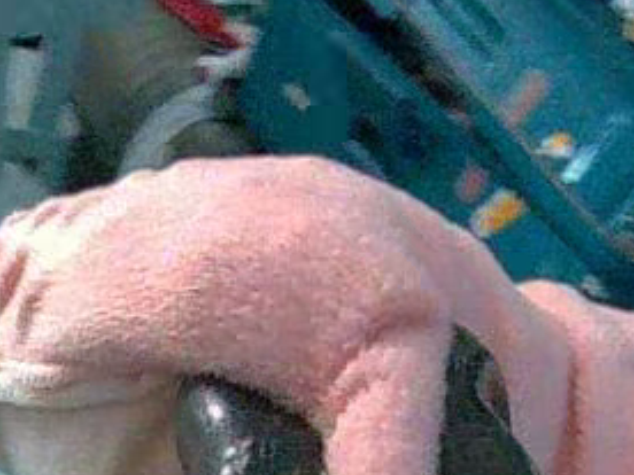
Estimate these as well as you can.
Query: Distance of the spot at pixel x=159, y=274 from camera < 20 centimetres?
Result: Yes
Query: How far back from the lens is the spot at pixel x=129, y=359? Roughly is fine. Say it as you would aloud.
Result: Nine centimetres
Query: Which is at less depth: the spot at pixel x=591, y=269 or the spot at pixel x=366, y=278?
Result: The spot at pixel x=366, y=278
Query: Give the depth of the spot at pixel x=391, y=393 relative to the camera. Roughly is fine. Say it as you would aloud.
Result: Seven centimetres
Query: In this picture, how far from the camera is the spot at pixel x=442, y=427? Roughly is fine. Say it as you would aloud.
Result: Seven centimetres
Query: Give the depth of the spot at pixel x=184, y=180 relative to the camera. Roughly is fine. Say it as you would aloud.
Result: Eleven centimetres
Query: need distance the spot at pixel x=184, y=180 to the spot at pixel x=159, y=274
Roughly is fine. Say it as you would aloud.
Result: Two centimetres
